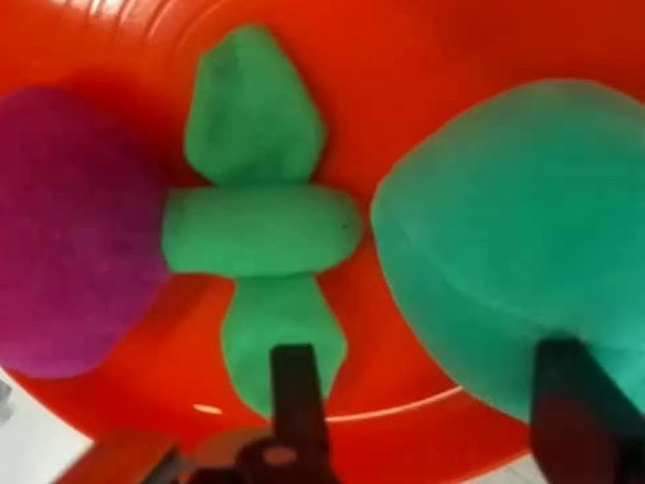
**Question:** Estimate how far from the lens the spot at [61, 291] is. (Unit: mm) Digits only.
**Answer:** 197

**Question:** Which is farther out, the spot at [548, 74] or the green plushie at pixel [560, 210]?
**Answer:** spot at [548, 74]

**Question:** For the spot at [127, 462] and the spot at [55, 67], whose distance to the camera is larger?
**Answer:** spot at [55, 67]

**Question:** how far the green plushie at pixel [560, 210] from the spot at [597, 432]
(Unit: mm) Digits only.
**Answer:** 39

**Question:** In this picture, how far from the camera is the spot at [500, 283] (mm)? Digits only.
**Answer:** 167

**Question:** what depth is the spot at [597, 432] at
(Unit: mm) Digits only.
**Answer:** 146

**Question:** What is the distance between the camera and the spot at [441, 358] (mm)? Digits only.
**Answer:** 188

